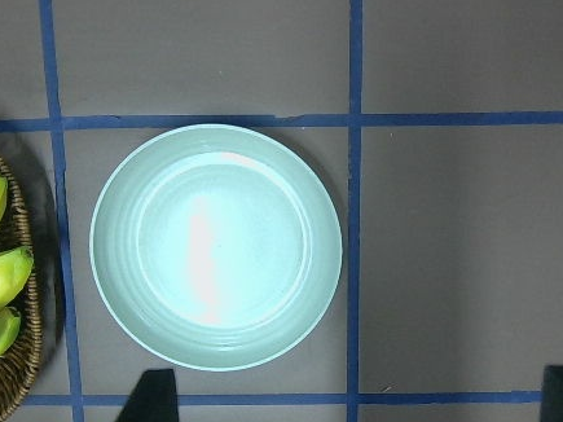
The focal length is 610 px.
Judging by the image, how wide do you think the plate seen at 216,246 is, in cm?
Around 19.9 cm, I'd say.
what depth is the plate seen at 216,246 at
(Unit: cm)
49.5 cm or so.
